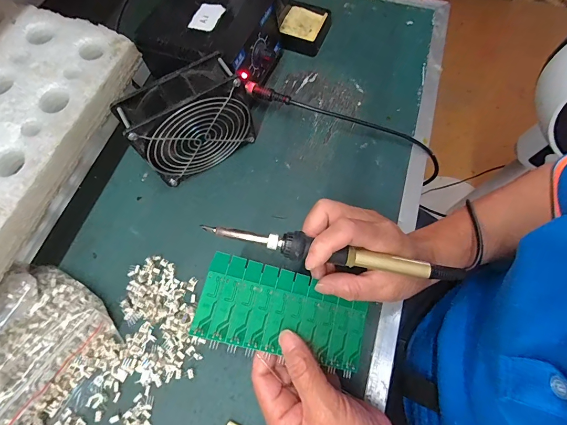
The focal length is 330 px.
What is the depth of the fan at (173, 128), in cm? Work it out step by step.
Opposite edges: (127, 140), (241, 81)
Actual span ~ 13.7 cm
Span in the image = sqrt((241 - 127)**2 + (140 - 81)**2) = 128 px
Depth = focal length * actual span / span in the image = 330 * 13.7 / 128 = 35.3 cm
